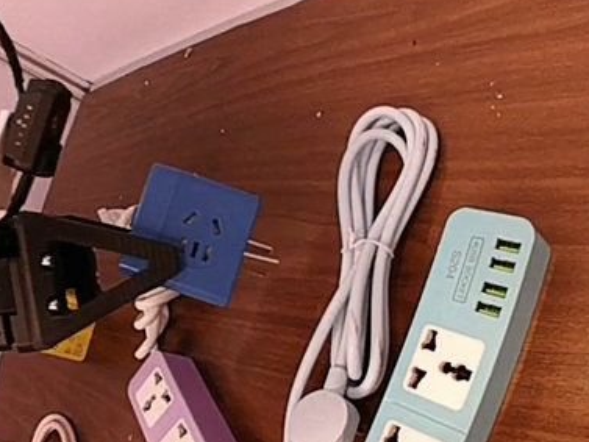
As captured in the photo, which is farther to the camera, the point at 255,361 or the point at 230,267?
the point at 255,361

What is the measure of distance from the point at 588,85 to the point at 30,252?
0.307 m

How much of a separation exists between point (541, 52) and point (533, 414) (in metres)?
0.210

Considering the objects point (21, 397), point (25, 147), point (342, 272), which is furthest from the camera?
point (21, 397)

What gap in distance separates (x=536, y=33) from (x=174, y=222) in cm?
24.8

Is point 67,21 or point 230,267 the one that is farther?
point 67,21

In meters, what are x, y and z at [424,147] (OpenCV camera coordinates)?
(0.077, -0.044, 0.309)

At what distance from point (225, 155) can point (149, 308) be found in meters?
0.150

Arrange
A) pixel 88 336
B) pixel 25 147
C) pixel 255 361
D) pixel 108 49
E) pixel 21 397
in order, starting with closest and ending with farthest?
1. pixel 25 147
2. pixel 255 361
3. pixel 88 336
4. pixel 21 397
5. pixel 108 49

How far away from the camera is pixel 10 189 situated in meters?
0.268

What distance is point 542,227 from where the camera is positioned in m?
0.258

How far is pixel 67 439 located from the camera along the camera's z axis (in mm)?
447

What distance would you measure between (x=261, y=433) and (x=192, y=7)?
0.448 metres

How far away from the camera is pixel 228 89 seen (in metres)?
0.494

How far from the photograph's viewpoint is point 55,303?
9.21 inches

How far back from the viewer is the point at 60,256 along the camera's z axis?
0.818 feet

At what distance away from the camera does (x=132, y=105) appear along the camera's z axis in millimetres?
627

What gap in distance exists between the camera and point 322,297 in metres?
0.334

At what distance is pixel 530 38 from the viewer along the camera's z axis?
0.984 feet

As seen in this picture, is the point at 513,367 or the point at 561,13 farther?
the point at 561,13

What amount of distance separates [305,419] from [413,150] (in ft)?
0.547

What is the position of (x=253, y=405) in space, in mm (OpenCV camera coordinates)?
(-26, 122, 337)

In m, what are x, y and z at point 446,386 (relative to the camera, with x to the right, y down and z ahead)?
(0.071, 0.075, 0.230)
